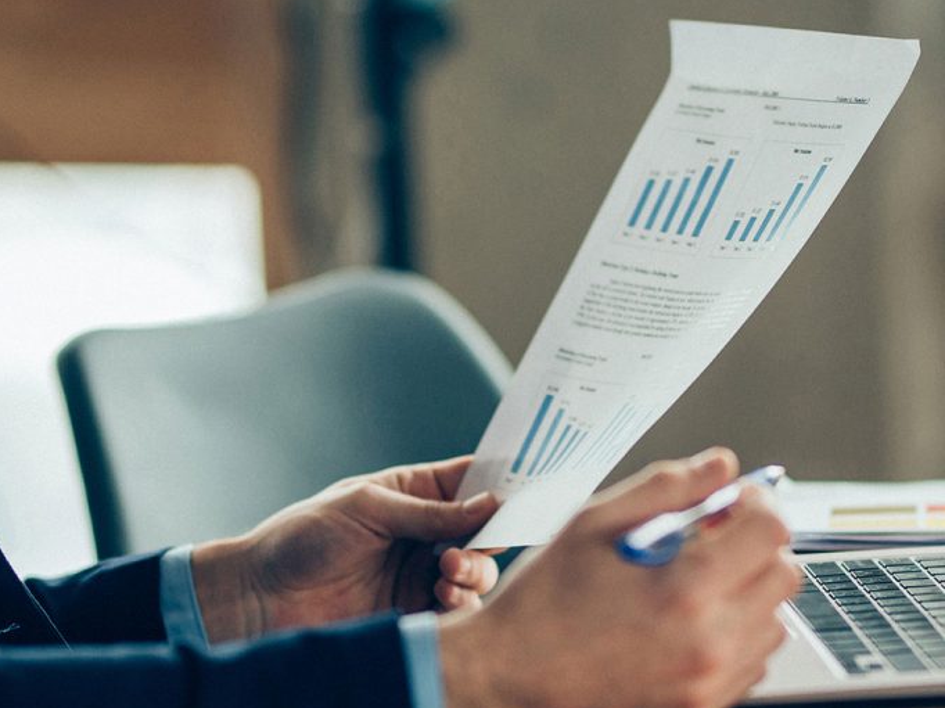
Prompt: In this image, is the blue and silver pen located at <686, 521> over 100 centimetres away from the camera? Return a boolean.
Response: false

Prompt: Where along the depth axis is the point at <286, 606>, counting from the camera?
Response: approx. 114.0 centimetres

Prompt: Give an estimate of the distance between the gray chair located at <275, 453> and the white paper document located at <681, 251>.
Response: approx. 49.9 centimetres

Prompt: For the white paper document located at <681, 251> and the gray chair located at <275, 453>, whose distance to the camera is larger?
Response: the gray chair

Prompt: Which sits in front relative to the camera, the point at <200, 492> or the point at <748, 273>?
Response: the point at <748, 273>

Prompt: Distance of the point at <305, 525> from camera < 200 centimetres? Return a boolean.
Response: true

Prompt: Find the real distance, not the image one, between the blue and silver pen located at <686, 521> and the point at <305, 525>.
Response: approx. 32.1 centimetres

